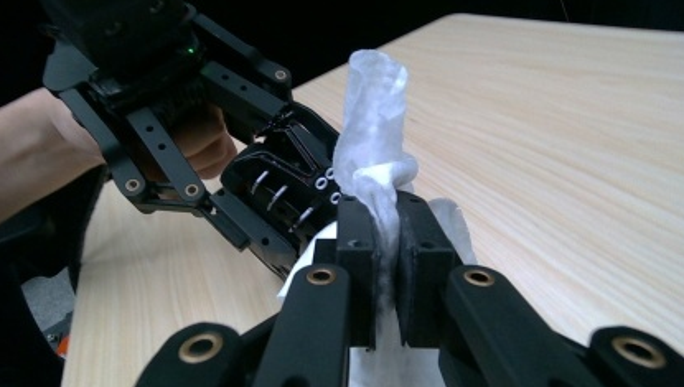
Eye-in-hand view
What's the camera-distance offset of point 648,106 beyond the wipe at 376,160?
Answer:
0.176 m
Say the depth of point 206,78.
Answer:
0.162 m
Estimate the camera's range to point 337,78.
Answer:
0.513 m
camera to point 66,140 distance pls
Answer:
0.226 m
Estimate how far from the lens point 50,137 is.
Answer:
0.224 m
